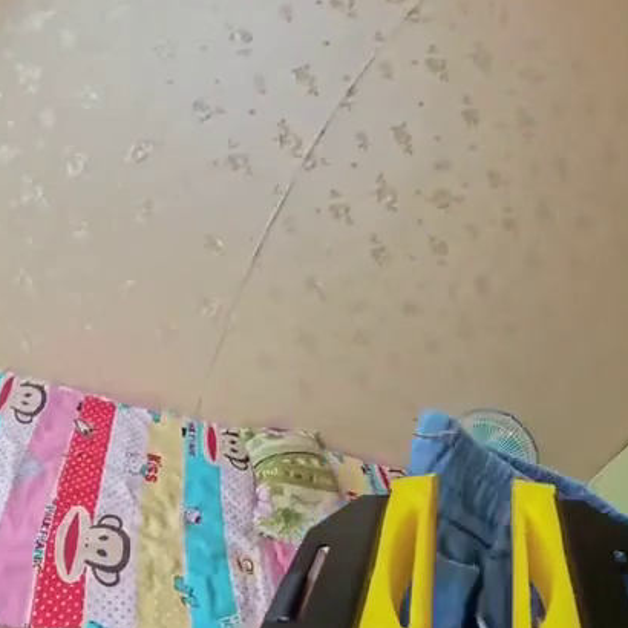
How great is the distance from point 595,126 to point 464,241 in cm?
69.7

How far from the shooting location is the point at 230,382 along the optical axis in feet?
5.335

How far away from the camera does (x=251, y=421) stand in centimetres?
168.9

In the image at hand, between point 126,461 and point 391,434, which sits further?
point 391,434

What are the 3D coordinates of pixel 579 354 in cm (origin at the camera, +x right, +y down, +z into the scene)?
(120.6, 12.2, 178.4)

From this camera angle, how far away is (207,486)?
1.263 metres

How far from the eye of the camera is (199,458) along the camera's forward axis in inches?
53.84

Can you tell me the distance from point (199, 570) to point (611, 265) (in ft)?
6.274

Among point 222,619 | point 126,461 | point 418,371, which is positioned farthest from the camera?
point 418,371

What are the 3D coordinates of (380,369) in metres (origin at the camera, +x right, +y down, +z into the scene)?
(0.254, 0.212, 1.690)

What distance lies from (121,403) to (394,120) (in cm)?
127.0

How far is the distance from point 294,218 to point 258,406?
685mm

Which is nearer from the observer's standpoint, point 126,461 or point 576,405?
point 126,461

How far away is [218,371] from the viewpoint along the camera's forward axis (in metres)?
1.607

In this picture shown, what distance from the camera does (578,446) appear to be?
1987 mm

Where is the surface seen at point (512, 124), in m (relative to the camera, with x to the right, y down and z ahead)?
(0.610, -0.710, 1.433)

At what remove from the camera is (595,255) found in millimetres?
1625

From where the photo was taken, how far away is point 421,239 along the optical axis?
154.5cm

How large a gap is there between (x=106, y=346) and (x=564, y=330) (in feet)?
5.925

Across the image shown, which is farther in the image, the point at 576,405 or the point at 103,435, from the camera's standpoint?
the point at 576,405

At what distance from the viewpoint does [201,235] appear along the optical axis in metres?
1.458

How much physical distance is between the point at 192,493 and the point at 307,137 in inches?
43.05

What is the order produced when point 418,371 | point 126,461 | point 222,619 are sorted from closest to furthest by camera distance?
point 222,619, point 126,461, point 418,371
